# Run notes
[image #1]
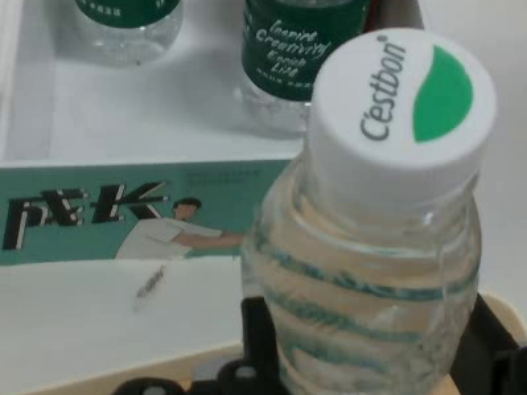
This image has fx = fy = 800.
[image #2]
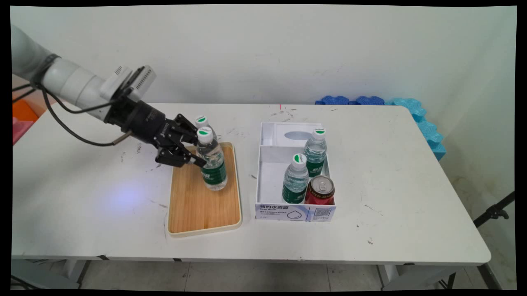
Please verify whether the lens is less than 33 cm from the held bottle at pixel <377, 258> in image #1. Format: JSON {"estimate": true}
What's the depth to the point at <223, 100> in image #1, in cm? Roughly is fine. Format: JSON {"estimate_cm": 45}
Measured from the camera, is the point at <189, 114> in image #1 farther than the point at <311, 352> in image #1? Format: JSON {"estimate": true}
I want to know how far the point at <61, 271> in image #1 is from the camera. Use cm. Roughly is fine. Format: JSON {"estimate_cm": 39}
